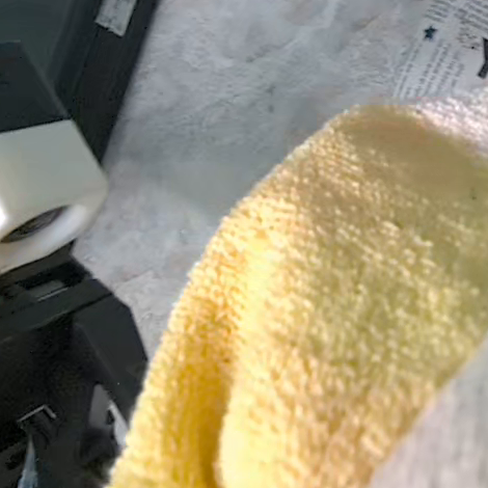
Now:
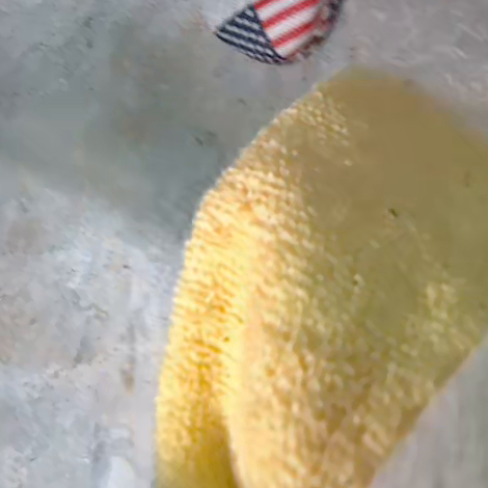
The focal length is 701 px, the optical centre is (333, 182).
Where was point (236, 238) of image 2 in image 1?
moved
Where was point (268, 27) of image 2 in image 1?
hidden
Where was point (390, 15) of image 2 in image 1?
out of view
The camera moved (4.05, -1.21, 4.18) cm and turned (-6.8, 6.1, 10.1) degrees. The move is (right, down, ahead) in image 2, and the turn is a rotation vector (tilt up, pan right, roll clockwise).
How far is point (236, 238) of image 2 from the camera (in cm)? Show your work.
Match in image 1: it moved, so can't triangulate
Depth by eye ~ 9.3 cm
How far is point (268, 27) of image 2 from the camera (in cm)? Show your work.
Match in image 1: hidden, so can't triangulate
Depth by eye ~ 30.1 cm
